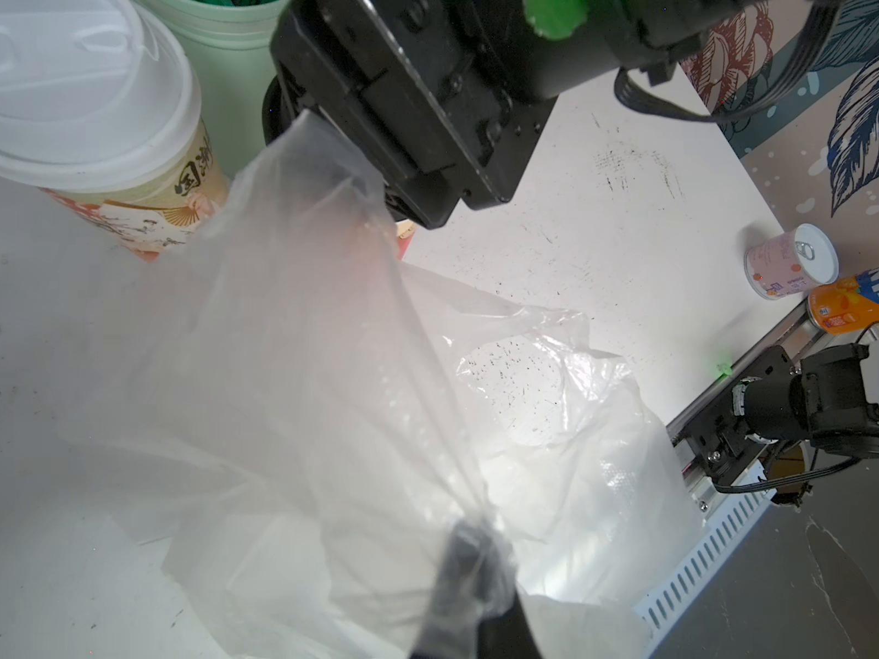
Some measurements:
Depth reading at the white-lidded cup at [793, 262]? Tell me briefly.

The white-lidded cup at [793, 262] has a depth from the camera of 450mm.

How wide is the white-lidded cup at [793, 262], for grasping purposes? Tell me briefly.

The physical width of the white-lidded cup at [793, 262] comes out to 70mm.

